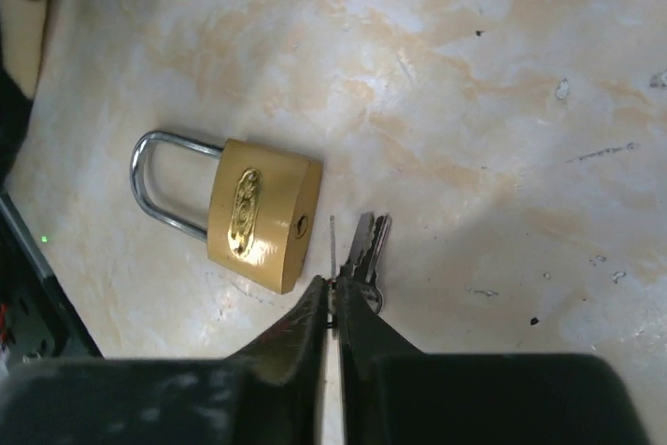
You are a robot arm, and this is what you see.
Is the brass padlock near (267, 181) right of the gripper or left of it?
left
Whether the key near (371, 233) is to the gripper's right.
Yes
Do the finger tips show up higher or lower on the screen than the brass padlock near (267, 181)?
Lower
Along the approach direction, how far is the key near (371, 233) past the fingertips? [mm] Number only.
19
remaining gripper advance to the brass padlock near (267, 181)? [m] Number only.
0.037
